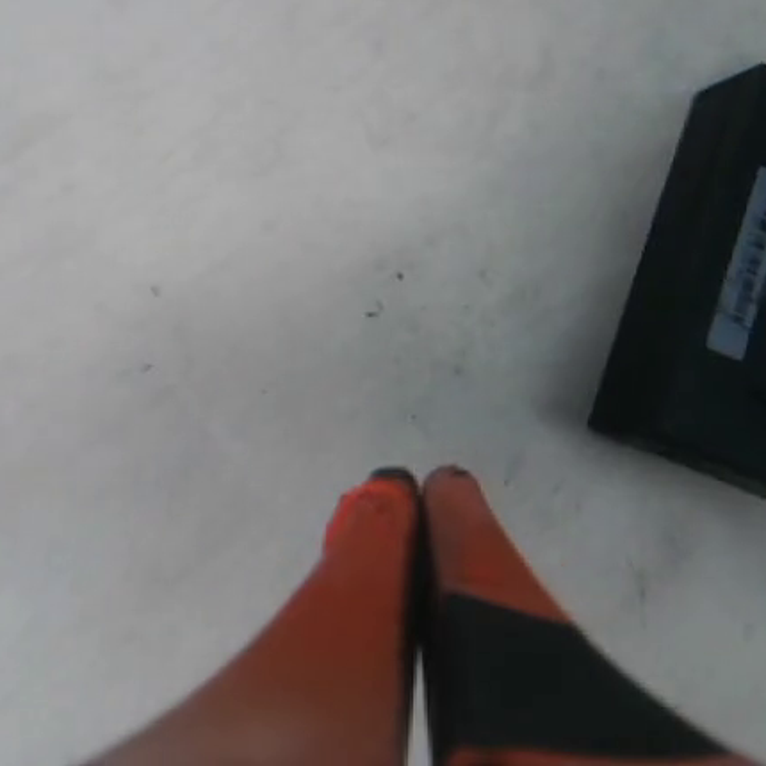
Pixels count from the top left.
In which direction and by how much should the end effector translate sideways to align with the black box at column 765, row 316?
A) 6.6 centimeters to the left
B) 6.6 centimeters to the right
B
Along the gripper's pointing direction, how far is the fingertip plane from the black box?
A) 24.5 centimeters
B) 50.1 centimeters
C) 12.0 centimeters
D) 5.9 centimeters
D
